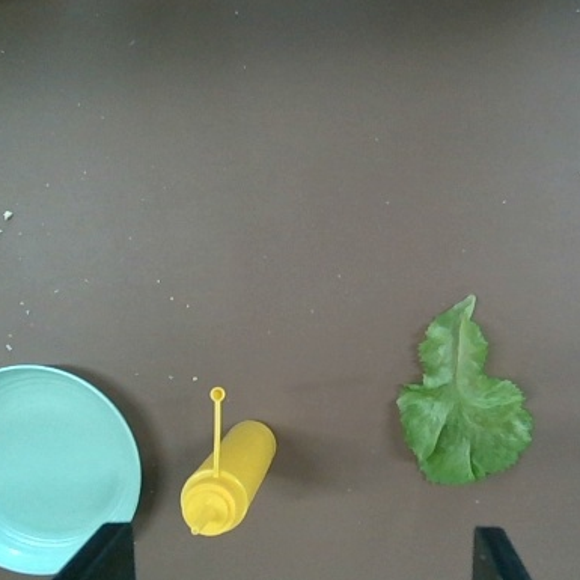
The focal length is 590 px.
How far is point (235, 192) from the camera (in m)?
0.52
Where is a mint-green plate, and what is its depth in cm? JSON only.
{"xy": [33, 454], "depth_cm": 54.7}
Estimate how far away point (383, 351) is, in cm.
53.5
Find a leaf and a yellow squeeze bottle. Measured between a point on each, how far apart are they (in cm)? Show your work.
Leaf: pixel (466, 419), depth ~ 52.7 cm
Yellow squeeze bottle: pixel (217, 494), depth ~ 39.4 cm
Gap across the image ~ 19.7 cm
Depth gap = 52.7 - 39.4 = 13.3 cm
Straight-line distance = sqrt(gap across the image**2 + depth gap**2) = sqrt(19.7**2 + 13.3**2) = 23.8 cm
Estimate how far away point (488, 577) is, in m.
0.13
